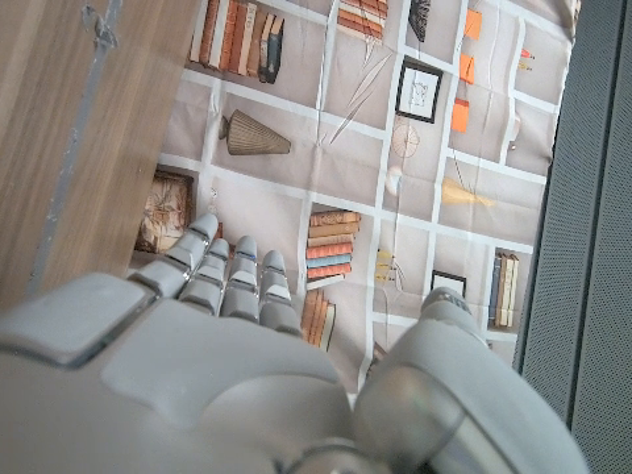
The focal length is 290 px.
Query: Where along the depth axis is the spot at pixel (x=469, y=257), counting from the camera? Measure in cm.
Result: Approx. 71.5 cm
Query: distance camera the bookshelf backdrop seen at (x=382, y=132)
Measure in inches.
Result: Approx. 25.4 in
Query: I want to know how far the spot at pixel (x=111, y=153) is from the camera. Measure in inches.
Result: Approx. 11.6 in
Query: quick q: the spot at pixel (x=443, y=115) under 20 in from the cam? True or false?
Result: False
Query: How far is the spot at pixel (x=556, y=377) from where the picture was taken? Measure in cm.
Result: Approx. 125.3 cm
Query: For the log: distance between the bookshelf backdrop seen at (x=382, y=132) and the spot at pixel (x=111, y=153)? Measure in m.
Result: Approx. 0.513 m
